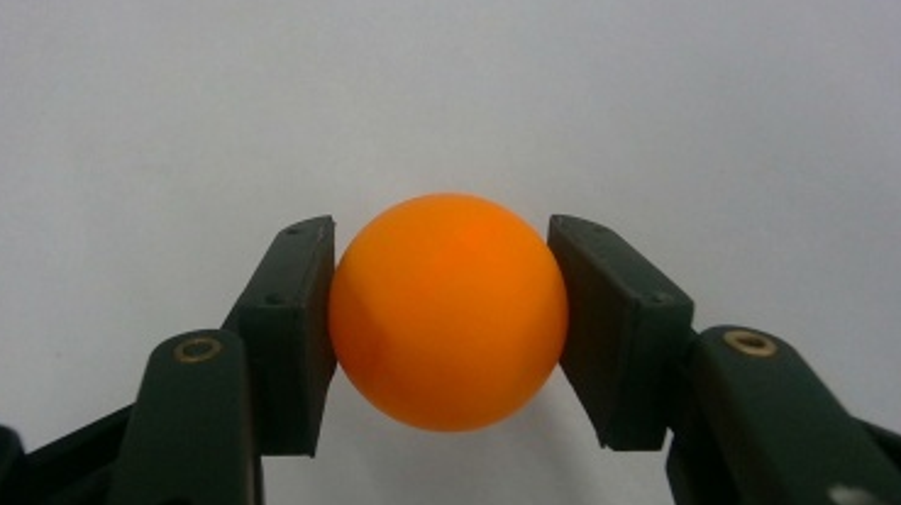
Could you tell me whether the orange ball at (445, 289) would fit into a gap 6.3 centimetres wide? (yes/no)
Yes.
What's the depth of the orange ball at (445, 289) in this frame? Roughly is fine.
Depth: 9 centimetres.
